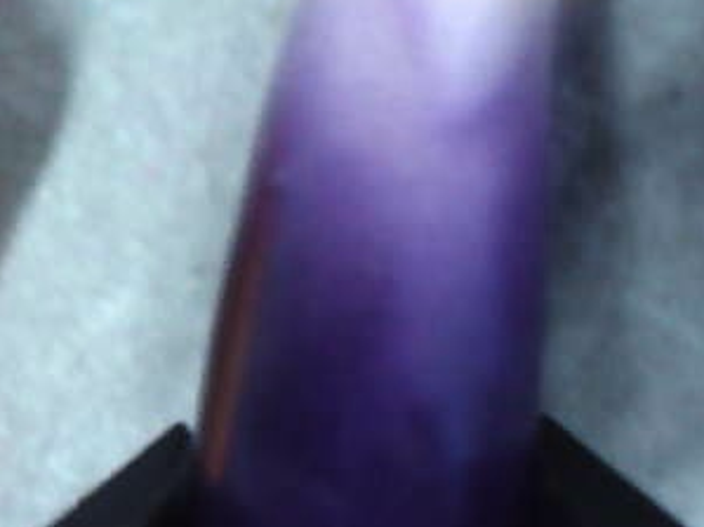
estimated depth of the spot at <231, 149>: 13.6cm.
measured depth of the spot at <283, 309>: 9.2cm.
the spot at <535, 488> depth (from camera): 10.7cm.
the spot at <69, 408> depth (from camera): 15.0cm.
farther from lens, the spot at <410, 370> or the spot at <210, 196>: The spot at <210, 196>.
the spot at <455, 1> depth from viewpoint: 9.0cm.
